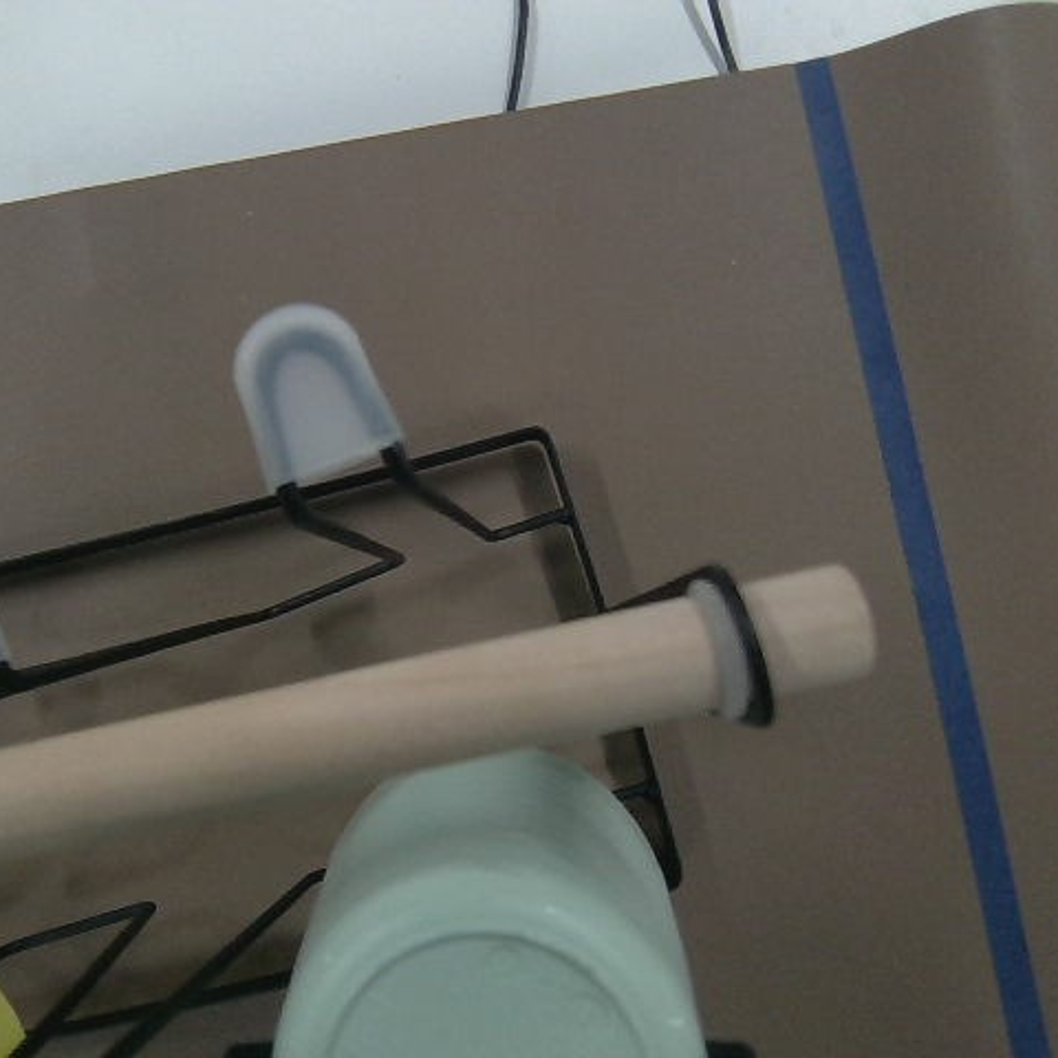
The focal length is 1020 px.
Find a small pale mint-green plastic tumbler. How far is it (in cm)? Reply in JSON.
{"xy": [494, 915], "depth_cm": 12.8}
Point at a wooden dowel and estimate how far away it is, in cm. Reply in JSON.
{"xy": [574, 682], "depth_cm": 12.1}
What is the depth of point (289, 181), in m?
0.323
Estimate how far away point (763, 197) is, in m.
0.310
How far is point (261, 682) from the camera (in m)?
0.302
